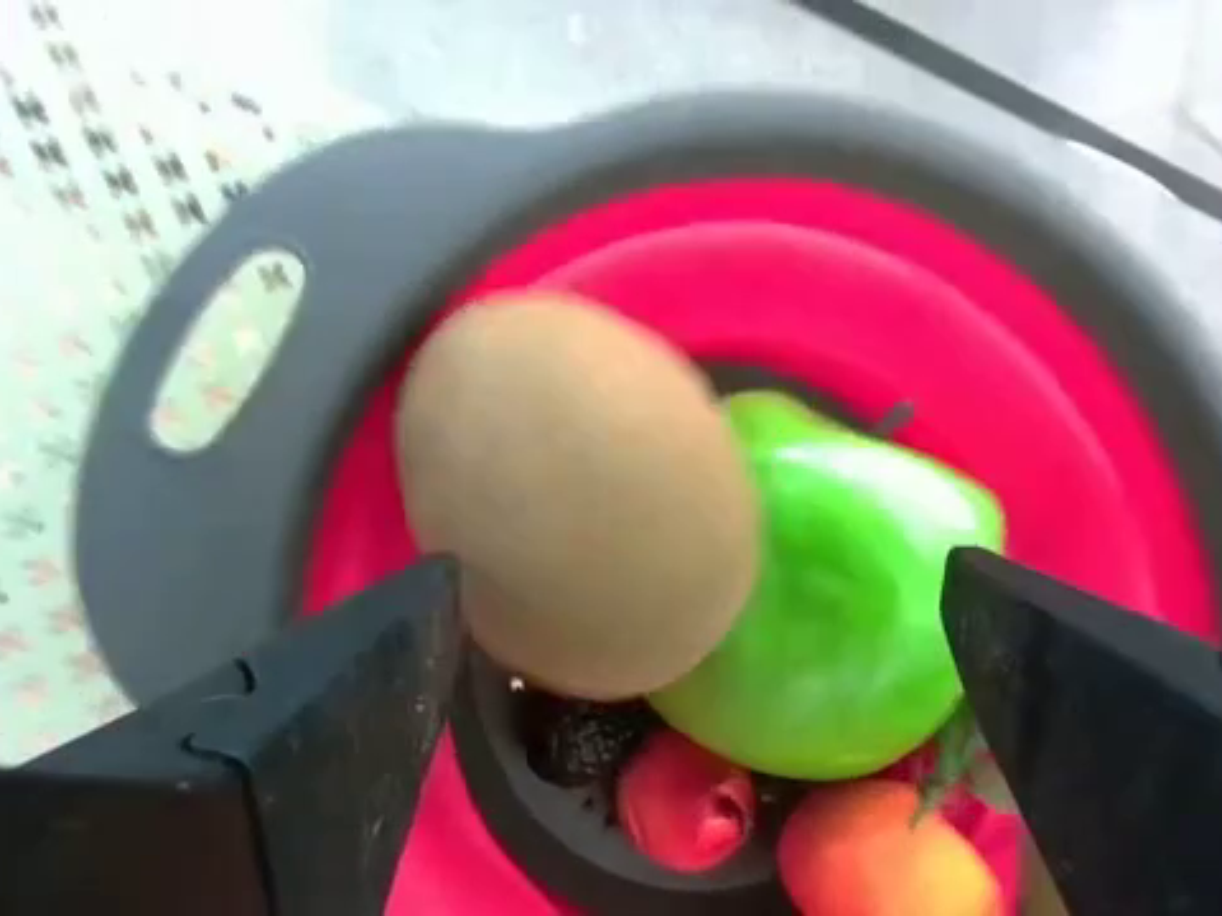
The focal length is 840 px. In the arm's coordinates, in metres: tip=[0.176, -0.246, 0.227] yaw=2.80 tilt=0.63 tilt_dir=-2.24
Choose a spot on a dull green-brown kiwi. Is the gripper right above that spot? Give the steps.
Dull green-brown kiwi: at (566, 449)
Going straight down, the gripper lands at: (685, 603)
Offset right in the image ~ -0.020 m
Offset up in the image ~ 0.021 m
Image right, in the arm's axes = (cos(yaw), sin(yaw)) = (cos(2.80), sin(2.80)) = (-0.942, 0.335)
Image up, in the arm's axes = (-sin(yaw), cos(yaw)) = (-0.335, -0.942)
Move = offset right * image right + offset up * image up = -0.020 * (-0.942, 0.335) + 0.021 * (-0.335, -0.942) = (0.012, -0.026) m
Goal = tip + move = (0.176, -0.246) + (0.012, -0.026) = (0.188, -0.272) m
Length of the move = sqrt(0.012**2 + (-0.026)**2) = 0.029 m
Lined up (within 0.02 m)? 0.029 >= 0.02, so no
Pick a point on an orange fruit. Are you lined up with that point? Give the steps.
Orange fruit: at (871, 863)
Going straight down, the gripper lands at: (685, 603)
Offset right in the image ~ 0.044 m
Offset up in the image ~ -0.045 m
Image right, in the arm's axes = (cos(yaw), sin(yaw)) = (cos(2.80), sin(2.80)) = (-0.942, 0.335)
Image up, in the arm's axes = (-sin(yaw), cos(yaw)) = (-0.335, -0.942)
Move = offset right * image right + offset up * image up = 0.044 * (-0.942, 0.335) + (-0.045) * (-0.335, -0.942) = (-0.026, 0.057) m
Goal = tip + move = (0.176, -0.246) + (-0.026, 0.057) = (0.150, -0.189) m
Length of the move = sqrt((-0.026)**2 + 0.057**2) = 0.063 m
Lined up (within 0.02 m)? 0.063 >= 0.02, so no
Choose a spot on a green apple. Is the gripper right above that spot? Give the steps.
Green apple: at (821, 688)
Going straight down, the gripper lands at: (685, 603)
Offset right in the image ~ 0.029 m
Offset up in the image ~ -0.013 m
Image right, in the arm's axes = (cos(yaw), sin(yaw)) = (cos(2.80), sin(2.80)) = (-0.942, 0.335)
Image up, in the arm's axes = (-sin(yaw), cos(yaw)) = (-0.335, -0.942)
Move = offset right * image right + offset up * image up = 0.029 * (-0.942, 0.335) + (-0.013) * (-0.335, -0.942) = (-0.023, 0.022) m
Goal = tip + move = (0.176, -0.246) + (-0.023, 0.022) = (0.153, -0.224) m
Length of the move = sqrt((-0.023)**2 + 0.022**2) = 0.032 m
Lined up (within 0.02 m)? 0.032 >= 0.02, so no
